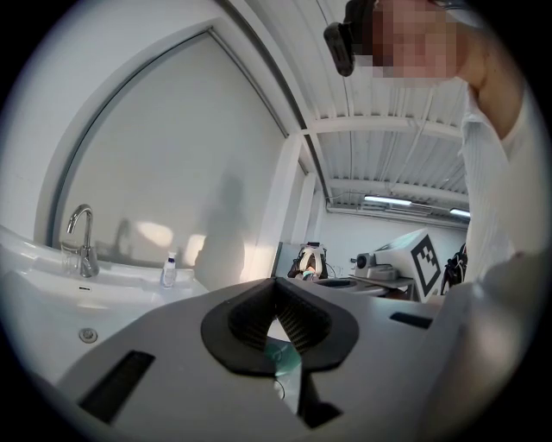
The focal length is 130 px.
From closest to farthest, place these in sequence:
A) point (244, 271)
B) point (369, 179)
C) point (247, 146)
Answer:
1. point (247, 146)
2. point (244, 271)
3. point (369, 179)

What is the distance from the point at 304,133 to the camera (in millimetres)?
1553

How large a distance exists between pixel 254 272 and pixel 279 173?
1.125 m

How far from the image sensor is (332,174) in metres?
2.556

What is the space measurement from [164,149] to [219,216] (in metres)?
0.551

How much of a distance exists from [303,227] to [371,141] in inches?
66.80

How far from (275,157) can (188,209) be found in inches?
44.24

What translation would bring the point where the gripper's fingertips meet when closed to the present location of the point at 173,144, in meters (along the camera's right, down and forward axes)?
(-0.552, -0.453, 0.439)

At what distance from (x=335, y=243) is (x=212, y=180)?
3449mm

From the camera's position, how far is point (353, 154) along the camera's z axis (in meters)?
1.827

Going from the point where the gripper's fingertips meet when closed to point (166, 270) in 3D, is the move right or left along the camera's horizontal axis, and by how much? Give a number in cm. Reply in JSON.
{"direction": "left", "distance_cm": 44.3}

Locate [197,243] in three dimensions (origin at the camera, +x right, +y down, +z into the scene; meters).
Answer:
(-0.498, 0.171, 0.775)

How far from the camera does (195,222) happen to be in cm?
74.6

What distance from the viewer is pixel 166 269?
42.1cm

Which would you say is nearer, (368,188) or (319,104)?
(319,104)

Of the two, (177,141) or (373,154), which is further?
(373,154)

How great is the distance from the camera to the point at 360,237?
3.139 metres

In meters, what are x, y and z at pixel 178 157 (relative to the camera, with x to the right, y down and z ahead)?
(-0.531, -0.336, 0.589)

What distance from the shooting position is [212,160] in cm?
78.5

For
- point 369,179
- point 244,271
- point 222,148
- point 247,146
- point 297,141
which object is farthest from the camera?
point 369,179

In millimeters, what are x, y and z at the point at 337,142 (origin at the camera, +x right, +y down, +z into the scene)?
(977, -1165, 1713)

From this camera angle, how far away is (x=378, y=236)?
291.2 cm

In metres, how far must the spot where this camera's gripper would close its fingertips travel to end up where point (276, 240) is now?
1.249

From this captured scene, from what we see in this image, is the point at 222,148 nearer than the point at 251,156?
Yes

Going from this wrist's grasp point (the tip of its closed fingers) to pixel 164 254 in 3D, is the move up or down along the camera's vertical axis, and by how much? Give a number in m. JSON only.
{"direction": "down", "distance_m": 0.149}

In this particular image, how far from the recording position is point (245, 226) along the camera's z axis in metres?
1.158

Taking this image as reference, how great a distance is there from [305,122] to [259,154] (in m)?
0.816
